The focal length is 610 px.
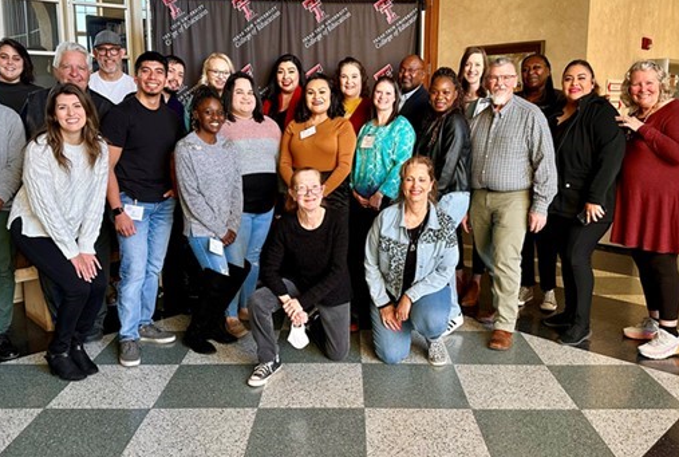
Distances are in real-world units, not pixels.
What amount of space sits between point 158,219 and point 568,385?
86.2 inches

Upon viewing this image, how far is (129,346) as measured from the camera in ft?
10.0

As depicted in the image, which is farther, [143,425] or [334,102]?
[334,102]

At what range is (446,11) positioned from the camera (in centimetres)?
695

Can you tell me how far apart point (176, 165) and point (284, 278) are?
778 mm

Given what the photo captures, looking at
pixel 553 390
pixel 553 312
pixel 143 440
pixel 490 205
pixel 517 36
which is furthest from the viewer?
pixel 517 36

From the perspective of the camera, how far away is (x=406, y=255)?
295cm

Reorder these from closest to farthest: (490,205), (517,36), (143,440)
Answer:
(143,440) < (490,205) < (517,36)

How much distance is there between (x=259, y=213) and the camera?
3344 mm

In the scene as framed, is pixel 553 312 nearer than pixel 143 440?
No

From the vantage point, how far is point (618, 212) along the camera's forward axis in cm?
323

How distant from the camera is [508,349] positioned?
3272 mm

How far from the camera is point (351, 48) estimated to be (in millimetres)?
4539

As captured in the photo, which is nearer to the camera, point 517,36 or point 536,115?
point 536,115

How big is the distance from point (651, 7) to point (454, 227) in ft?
18.5

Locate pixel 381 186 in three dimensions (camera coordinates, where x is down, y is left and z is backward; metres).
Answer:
(-0.22, -0.22, -3.26)

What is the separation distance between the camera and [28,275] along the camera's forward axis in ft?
11.1

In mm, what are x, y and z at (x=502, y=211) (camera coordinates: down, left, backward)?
(-92, -856, -3211)

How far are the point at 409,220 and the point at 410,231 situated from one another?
0.17ft

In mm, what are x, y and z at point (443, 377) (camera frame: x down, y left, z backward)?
(708, -496, -2906)

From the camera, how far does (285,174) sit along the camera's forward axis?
3319 mm

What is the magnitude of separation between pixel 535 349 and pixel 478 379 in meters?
0.55

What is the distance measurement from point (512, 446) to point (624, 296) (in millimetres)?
2380
